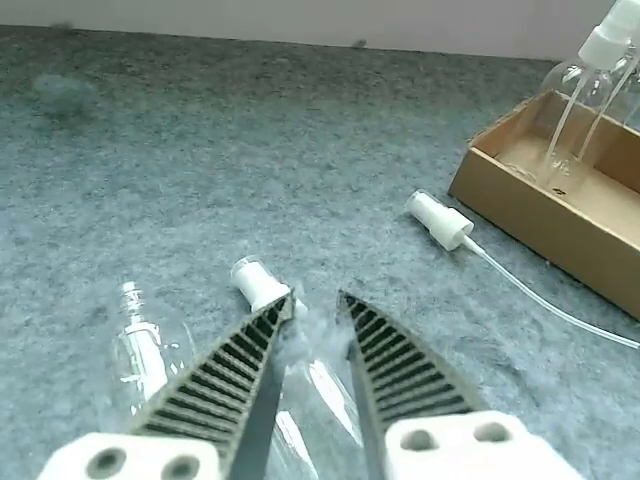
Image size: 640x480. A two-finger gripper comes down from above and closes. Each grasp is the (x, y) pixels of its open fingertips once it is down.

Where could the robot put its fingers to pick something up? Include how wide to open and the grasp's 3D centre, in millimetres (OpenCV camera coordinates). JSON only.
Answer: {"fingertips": [[475, 279], [504, 258]], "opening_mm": 32, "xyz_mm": [104, 18, 276]}

